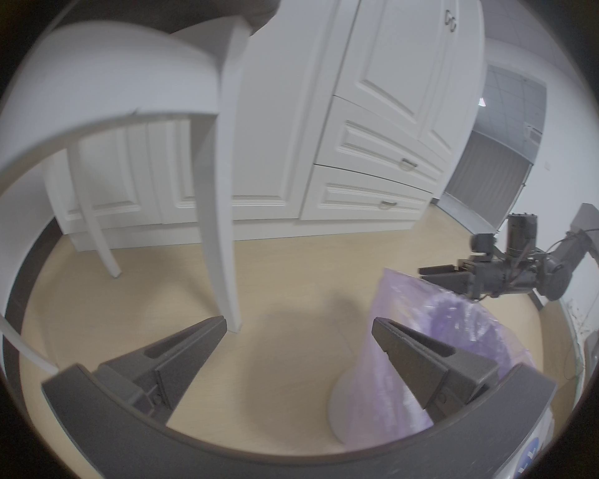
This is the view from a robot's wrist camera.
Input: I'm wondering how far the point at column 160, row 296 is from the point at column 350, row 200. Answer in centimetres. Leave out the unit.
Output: 62.6
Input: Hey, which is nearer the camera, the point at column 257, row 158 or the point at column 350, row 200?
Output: point at column 257, row 158
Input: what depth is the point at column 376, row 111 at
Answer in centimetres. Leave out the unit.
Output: 35.2
